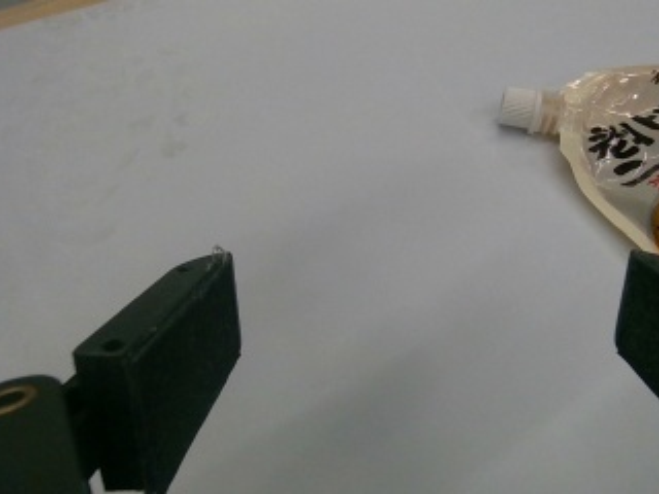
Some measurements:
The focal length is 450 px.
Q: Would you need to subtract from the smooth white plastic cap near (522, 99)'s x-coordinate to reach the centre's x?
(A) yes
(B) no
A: (A) yes
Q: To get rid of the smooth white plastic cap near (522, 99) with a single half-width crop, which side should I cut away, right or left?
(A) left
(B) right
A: (B) right
